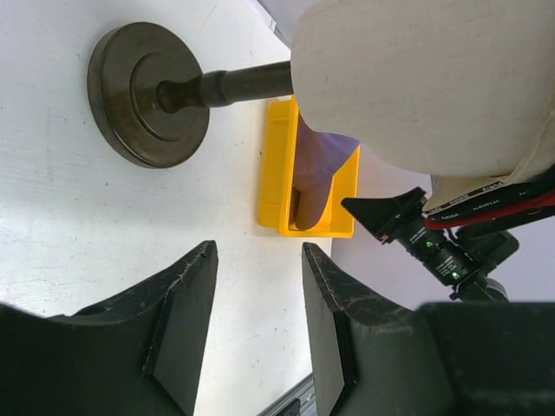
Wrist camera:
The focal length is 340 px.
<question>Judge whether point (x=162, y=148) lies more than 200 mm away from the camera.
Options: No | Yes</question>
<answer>Yes</answer>
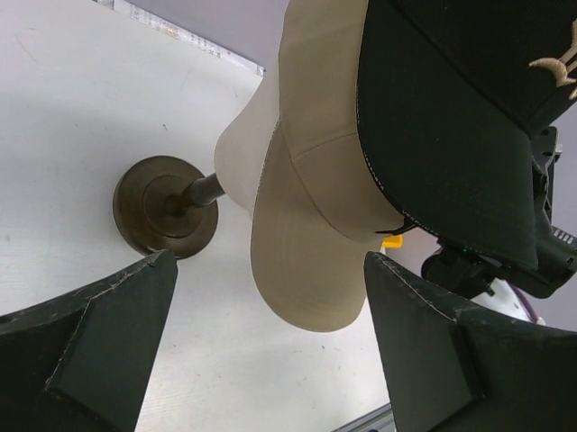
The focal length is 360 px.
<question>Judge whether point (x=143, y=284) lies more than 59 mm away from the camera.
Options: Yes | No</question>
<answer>Yes</answer>
